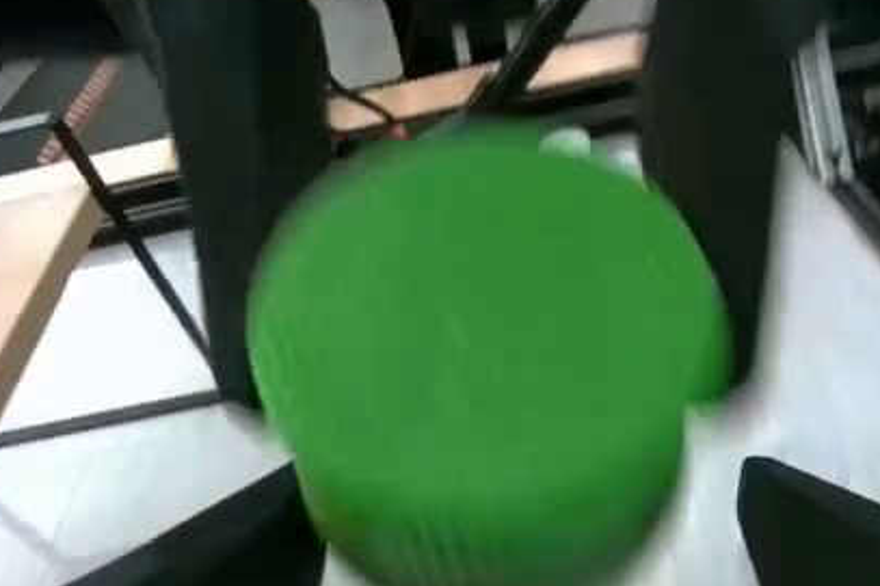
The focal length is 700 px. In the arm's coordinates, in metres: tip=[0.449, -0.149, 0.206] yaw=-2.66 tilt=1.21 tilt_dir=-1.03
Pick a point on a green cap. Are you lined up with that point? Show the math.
Green cap: at (487, 368)
Going straight down, the gripper lands at: (540, 485)
Gap right in the picture ≈ -0.002 m
Gap up in the picture ≈ -0.024 m (measured in the arm's xy plane; from this camera angle, the point appears above the landing spot)
Picture right, in the arm's axes = (cos(yaw), sin(yaw)) = (cos(-2.66), sin(-2.66)) = (-0.886, -0.463)
Picture up, in the arm's axes = (-sin(yaw), cos(yaw)) = (0.463, -0.886)
Move = gap right · picture right + gap up · picture up = -0.002 · (-0.886, -0.463) + (-0.024) · (0.463, -0.886) = (-0.009, 0.022) m
New position = tip + move = (0.449, -0.149) + (-0.009, 0.022) = (0.440, -0.127) m
Distance to move = √((-0.009)² + 0.022²) = 0.024 m
Lined up (within 0.02 m)? 0.024 ≥ 0.02, so no
